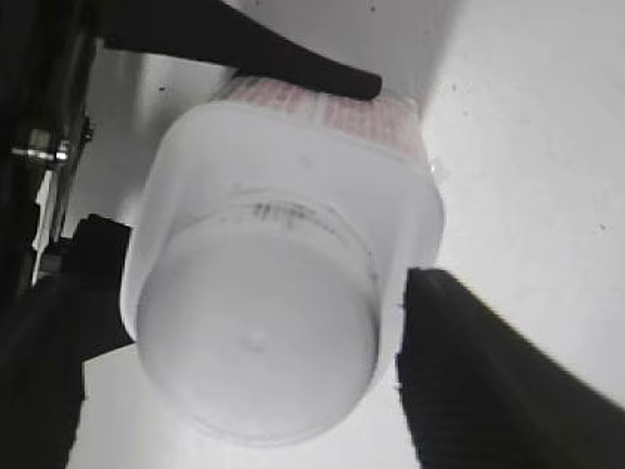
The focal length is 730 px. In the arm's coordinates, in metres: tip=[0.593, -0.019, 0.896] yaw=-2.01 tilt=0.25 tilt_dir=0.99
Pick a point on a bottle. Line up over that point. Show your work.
Bottle: pixel (291, 204)
Going straight down, the gripper lands at: (242, 325)
Offset right in the image ≈ 0.006 m
Offset up in the image ≈ 0.018 m
Image right, in the arm's axes = (cos(yaw), sin(yaw)) = (cos(-2.01), sin(-2.01)) = (-0.425, -0.905)
Image up, in the arm's axes = (-sin(yaw), cos(yaw)) = (0.905, -0.425)
Move = offset right × image right + offset up × image up = 0.006 × (-0.425, -0.905) + 0.018 × (0.905, -0.425) = (0.014, -0.013) m
Goal = tip + move = (0.593, -0.019) + (0.014, -0.013) = (0.607, -0.032) m
Distance to move = √(0.014² + (-0.013)²) = 0.019 m
Lined up already (within 0.02 m)? 0.019 < 0.02, so yes
